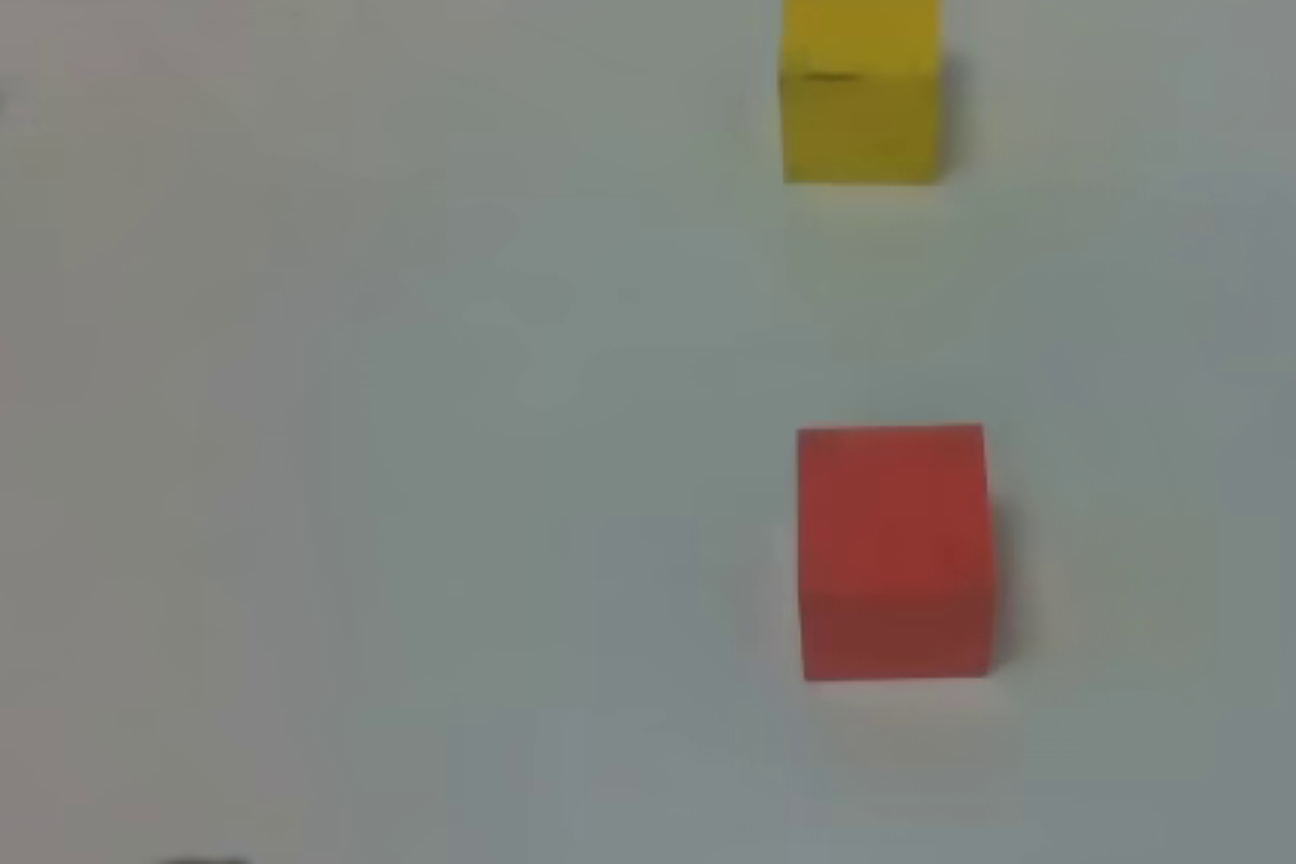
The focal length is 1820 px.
I'm about to grab the red cube at (892, 547). How wide is it?
Answer:
4.0 cm
The red cube at (892, 547) and the yellow cube at (862, 67): which one is nearer to the camera?
Answer:
the red cube
